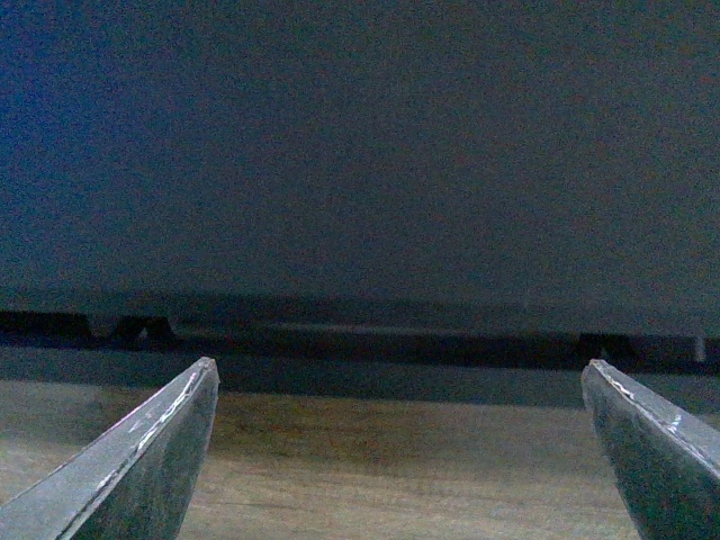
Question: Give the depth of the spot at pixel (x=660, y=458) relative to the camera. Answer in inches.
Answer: About 3.1 inches.

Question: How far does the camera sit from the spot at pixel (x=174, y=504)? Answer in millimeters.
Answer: It's roughly 84 millimeters from the lens.

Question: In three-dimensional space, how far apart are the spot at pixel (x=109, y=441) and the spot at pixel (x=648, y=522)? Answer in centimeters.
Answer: Looks like 9.7 centimeters.

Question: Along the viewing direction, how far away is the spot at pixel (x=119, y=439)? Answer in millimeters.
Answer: It's about 73 millimeters away.

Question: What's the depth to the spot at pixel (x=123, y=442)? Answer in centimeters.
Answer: 7.2 centimeters.

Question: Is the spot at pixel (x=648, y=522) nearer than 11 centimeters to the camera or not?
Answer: Yes

